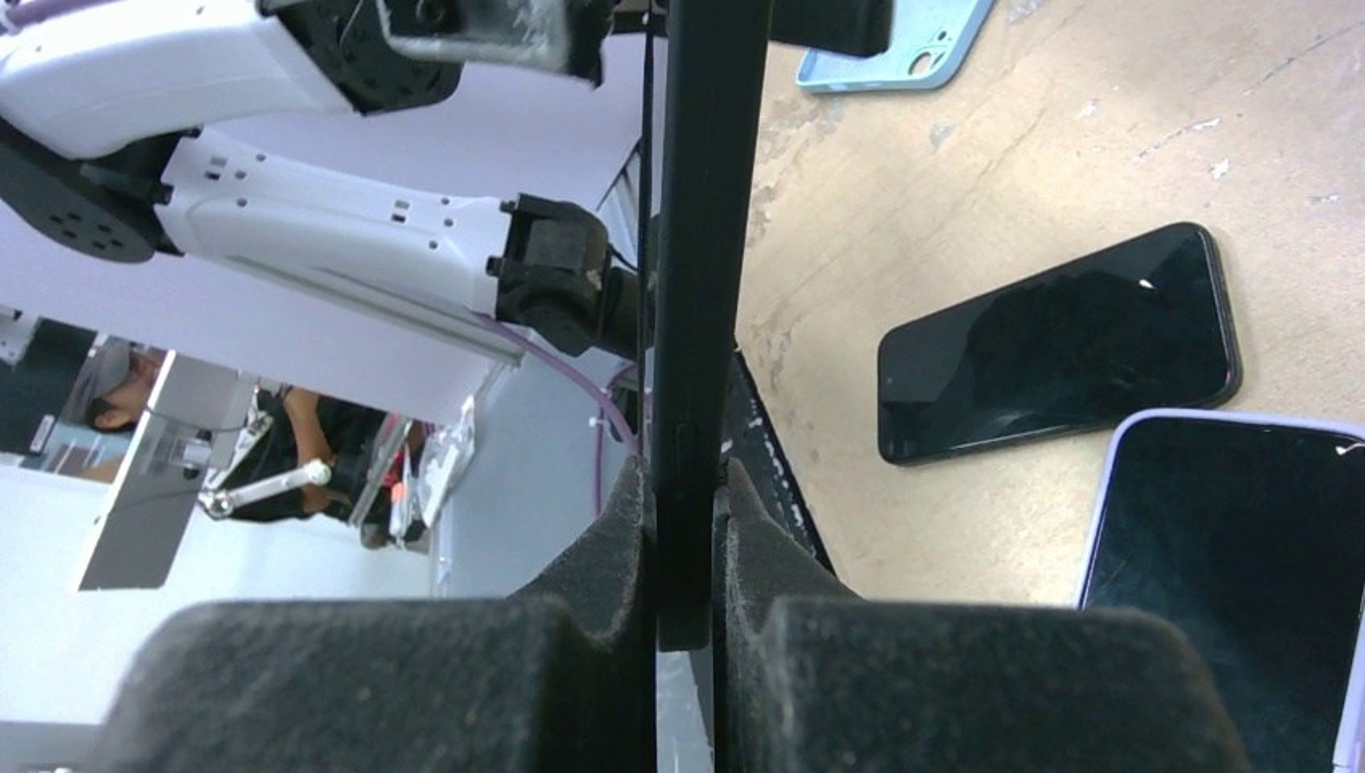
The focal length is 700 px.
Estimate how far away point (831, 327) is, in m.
0.406
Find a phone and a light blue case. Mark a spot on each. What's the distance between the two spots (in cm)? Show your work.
Phone: pixel (1096, 342), depth ≈ 26.3 cm
Light blue case: pixel (945, 39), depth ≈ 39.0 cm
Gap in the image plane ≈ 18.1 cm
Depth gap = 39.0 − 26.3 = 12.7 cm
Straight-line distance = √(gap in the image plane² + depth gap²) = √(18.1² + 12.7²) = 22.1 cm
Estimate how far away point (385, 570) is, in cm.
267.3
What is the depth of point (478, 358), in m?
1.027
